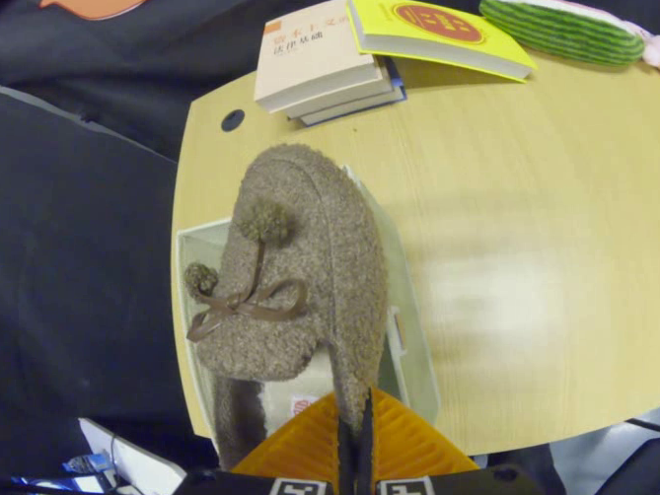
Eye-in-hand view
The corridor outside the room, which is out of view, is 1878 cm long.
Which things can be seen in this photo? A fuzzy brown item with pompoms, a pale bin, several books, a green striped object, a wooden table and an orange gripper.
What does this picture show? A gripper is holding a fuzzy brown item with a bow and pompoms over a pale container on a light wooden table.
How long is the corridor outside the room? 1878 cm
Tell me the distance from the viewpoint to the spot at column 452, row 85. The spot at column 452, row 85 has a depth from the camera of 41.1cm.
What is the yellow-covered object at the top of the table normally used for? Reading
Please report the distance between the lens and the wooden table near column 579, row 230. From where the picture was taken, the wooden table near column 579, row 230 is about 29.5cm away.
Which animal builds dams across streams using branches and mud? The beaver
